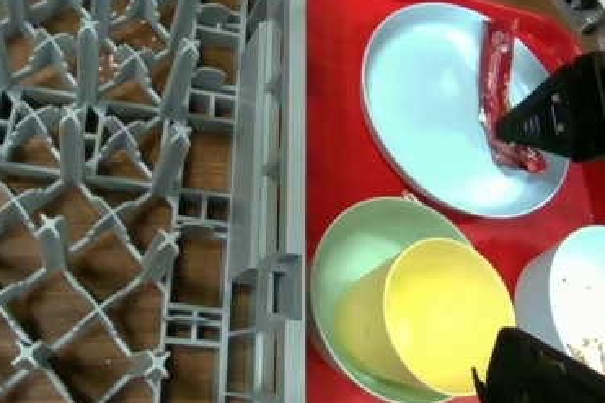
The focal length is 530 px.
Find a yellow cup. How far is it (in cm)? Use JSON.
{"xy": [423, 314], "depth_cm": 32.0}
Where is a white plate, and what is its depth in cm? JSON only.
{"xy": [419, 87], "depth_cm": 42.2}
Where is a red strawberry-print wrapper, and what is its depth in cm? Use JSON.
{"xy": [514, 157], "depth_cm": 41.4}
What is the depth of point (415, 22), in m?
0.43
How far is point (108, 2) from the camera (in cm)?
32.9
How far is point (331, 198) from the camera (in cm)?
36.9
